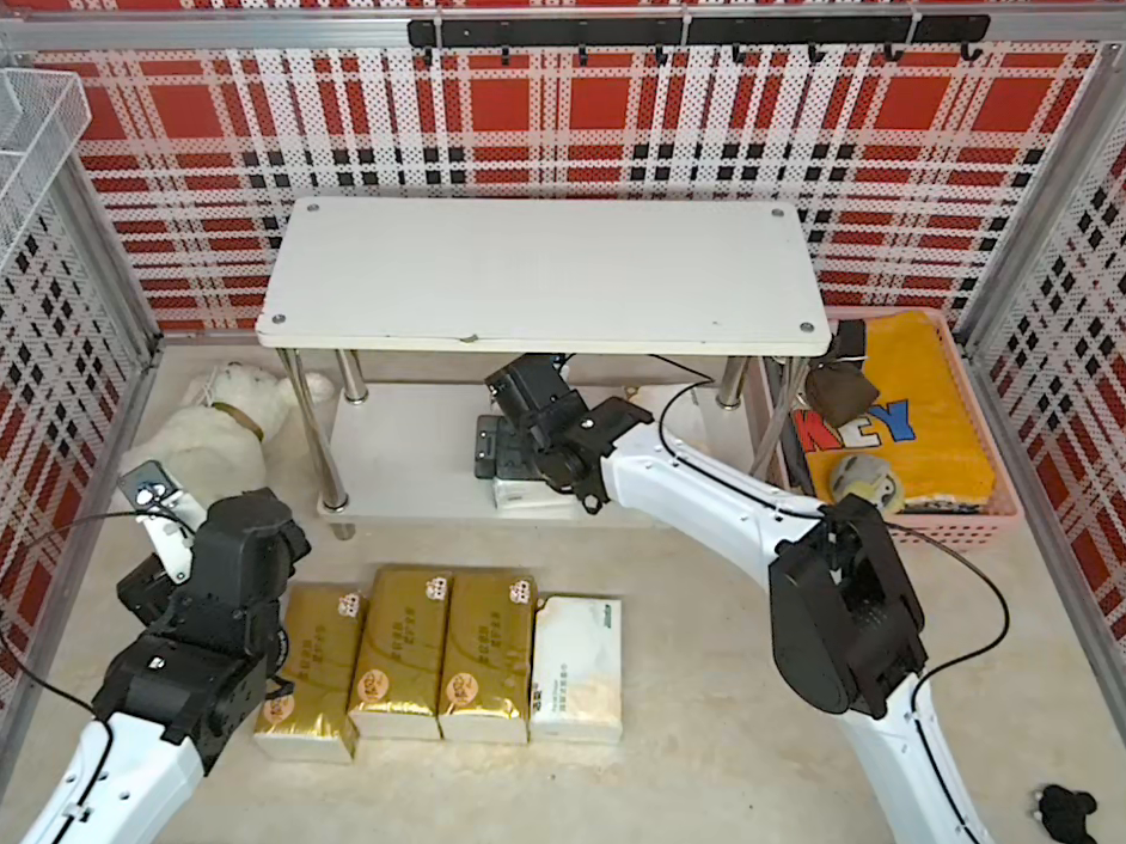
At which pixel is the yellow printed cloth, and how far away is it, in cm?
(923, 420), 104.1 cm
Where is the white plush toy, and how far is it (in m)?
(215, 448), 0.994 m
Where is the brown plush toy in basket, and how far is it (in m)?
(837, 389), 1.047 m
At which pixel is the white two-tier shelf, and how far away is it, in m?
(689, 340), 0.751 m
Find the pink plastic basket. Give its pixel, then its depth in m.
(895, 414), 1.050 m
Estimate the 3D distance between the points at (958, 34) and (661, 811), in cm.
84.1
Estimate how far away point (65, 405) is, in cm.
108.5
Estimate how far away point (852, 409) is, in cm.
104.1
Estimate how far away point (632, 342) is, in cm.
75.4
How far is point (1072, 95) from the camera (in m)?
0.998
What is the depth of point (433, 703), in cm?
83.3
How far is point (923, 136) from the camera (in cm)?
105.0
